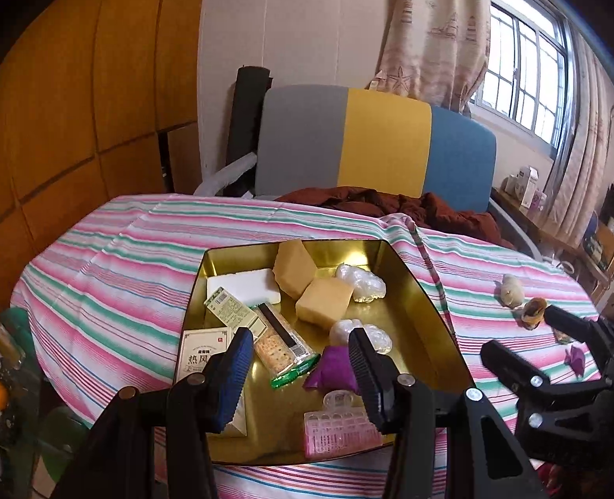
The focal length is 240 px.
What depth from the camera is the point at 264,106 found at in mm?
965

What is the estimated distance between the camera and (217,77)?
3.536ft

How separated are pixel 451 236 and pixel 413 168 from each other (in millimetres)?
533

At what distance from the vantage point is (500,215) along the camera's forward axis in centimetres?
81.6

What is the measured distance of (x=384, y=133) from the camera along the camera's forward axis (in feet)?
2.965

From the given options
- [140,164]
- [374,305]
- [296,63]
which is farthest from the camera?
[296,63]

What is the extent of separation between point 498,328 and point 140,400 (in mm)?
452

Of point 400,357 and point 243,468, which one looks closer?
point 243,468

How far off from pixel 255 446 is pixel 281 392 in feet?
0.207

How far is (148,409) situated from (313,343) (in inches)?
8.83

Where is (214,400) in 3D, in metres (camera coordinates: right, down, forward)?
(-0.031, 0.050, 0.065)

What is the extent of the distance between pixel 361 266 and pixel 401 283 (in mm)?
81

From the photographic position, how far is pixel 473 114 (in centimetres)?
98.0

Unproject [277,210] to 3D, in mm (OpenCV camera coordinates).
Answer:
(-66, -89, 540)

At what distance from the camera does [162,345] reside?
0.788 ft

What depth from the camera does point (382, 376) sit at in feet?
0.255

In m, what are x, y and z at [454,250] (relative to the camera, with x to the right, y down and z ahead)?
(0.324, -0.004, 0.459)

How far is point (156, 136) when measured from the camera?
0.912m

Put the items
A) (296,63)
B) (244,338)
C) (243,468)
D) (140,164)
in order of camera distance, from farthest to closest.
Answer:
1. (296,63)
2. (140,164)
3. (243,468)
4. (244,338)

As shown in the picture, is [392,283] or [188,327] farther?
[392,283]

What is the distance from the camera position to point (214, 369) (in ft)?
0.264

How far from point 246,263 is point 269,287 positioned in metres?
0.059

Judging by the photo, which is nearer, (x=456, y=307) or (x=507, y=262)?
(x=456, y=307)
